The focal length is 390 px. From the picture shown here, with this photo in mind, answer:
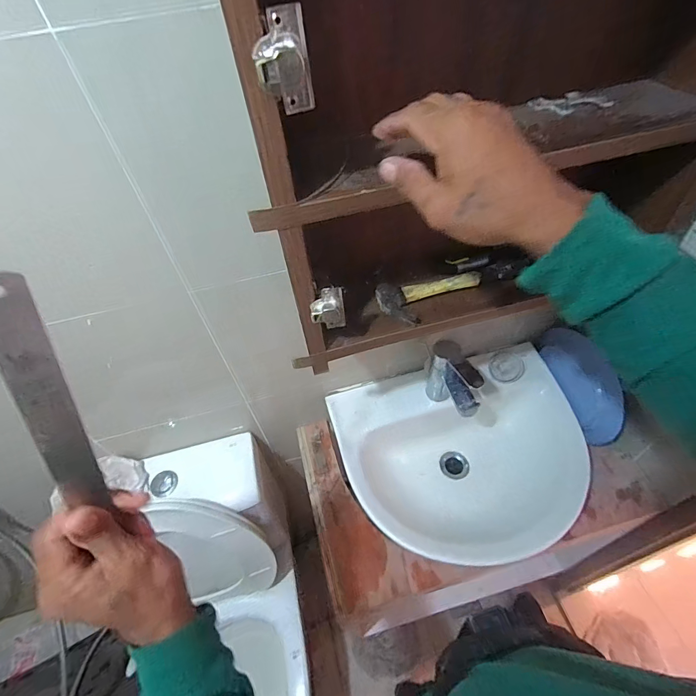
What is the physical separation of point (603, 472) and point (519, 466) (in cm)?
14.8

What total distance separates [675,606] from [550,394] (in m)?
0.756

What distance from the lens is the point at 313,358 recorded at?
512 millimetres

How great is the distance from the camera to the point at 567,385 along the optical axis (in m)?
0.764

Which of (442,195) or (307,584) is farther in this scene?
(307,584)

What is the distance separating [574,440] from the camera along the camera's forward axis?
2.414ft

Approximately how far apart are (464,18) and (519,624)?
0.716m

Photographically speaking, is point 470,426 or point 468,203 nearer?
point 468,203

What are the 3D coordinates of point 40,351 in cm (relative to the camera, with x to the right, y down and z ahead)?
(-18.3, 0.2, 23.0)

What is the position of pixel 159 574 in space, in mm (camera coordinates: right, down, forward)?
(-147, 177, 303)

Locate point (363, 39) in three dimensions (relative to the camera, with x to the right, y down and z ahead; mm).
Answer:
(16, -304, 382)

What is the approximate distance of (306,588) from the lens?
123.3 centimetres

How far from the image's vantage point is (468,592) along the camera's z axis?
1182 millimetres

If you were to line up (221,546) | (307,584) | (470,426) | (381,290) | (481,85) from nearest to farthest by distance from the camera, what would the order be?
1. (481,85)
2. (381,290)
3. (470,426)
4. (221,546)
5. (307,584)

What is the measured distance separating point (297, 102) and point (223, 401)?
84.1 centimetres

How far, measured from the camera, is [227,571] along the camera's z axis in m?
1.010

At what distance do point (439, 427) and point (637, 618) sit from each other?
2.734 feet

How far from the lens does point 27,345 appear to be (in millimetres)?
224

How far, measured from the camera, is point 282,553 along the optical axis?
37.00 inches

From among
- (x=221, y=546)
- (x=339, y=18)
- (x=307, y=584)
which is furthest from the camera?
(x=307, y=584)

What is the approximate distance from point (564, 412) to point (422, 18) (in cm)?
68.5

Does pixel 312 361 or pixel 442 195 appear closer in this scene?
pixel 442 195

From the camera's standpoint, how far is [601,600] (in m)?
1.127
